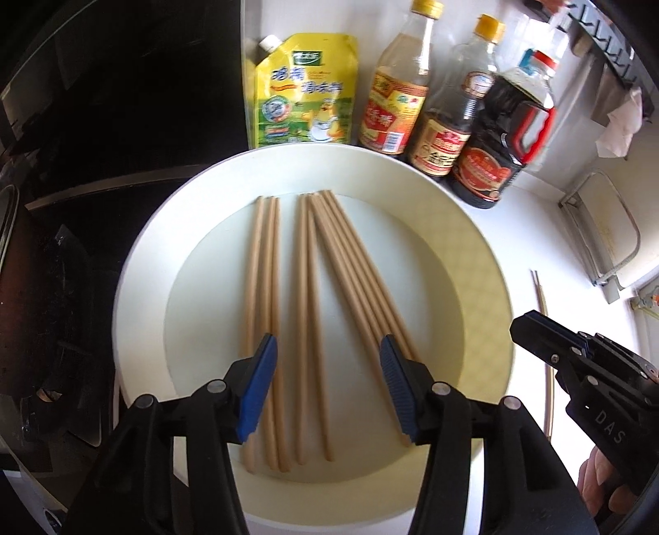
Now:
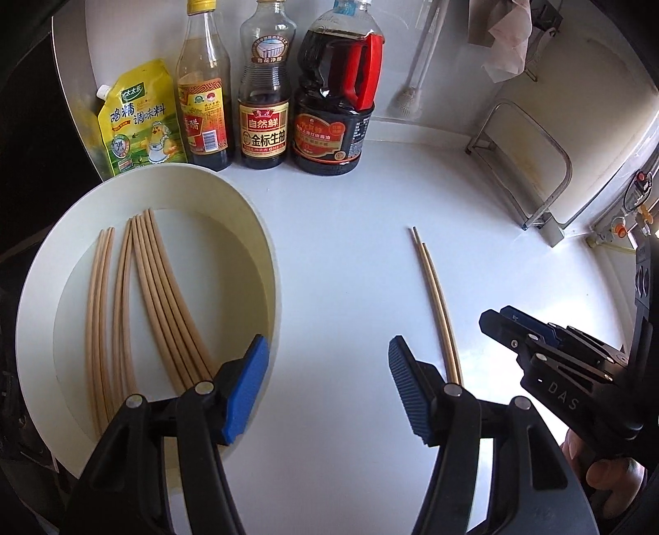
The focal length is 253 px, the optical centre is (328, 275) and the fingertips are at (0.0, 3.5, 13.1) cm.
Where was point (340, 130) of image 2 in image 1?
[505, 175]
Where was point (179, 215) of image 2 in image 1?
[368, 208]
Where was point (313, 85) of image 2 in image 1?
[493, 125]
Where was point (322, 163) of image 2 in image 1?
[477, 196]
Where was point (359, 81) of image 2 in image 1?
[533, 140]
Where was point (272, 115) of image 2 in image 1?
[457, 141]
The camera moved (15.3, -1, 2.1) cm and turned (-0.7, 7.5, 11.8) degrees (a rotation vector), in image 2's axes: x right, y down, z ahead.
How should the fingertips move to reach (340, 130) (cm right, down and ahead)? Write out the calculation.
Match in image 1: (505, 175)
Lens distortion: too large to triangulate
Estimated depth ≈ 26.0 cm
Right of the camera ≈ 1.4 cm
Down from the camera ≈ -16.9 cm
Offset = (right, down, depth) - fingertips = (1.4, -16.9, 26.0) - (0.0, 3.5, 13.1) = (1.4, -20.4, 12.9) cm
Would the fingertips close on that exact spot? no
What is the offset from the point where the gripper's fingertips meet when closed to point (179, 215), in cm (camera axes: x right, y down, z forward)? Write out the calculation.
Match in image 1: (368, 208)
Lens distortion: too large to triangulate
Estimated depth ≈ 23.2 cm
Right of the camera ≈ -16.1 cm
Down from the camera ≈ -6.5 cm
Offset = (right, down, depth) - fingertips = (-16.1, -6.5, 23.2) - (0.0, 3.5, 13.1) = (-16.1, -10.0, 10.1) cm
Would the fingertips close on that exact spot? no
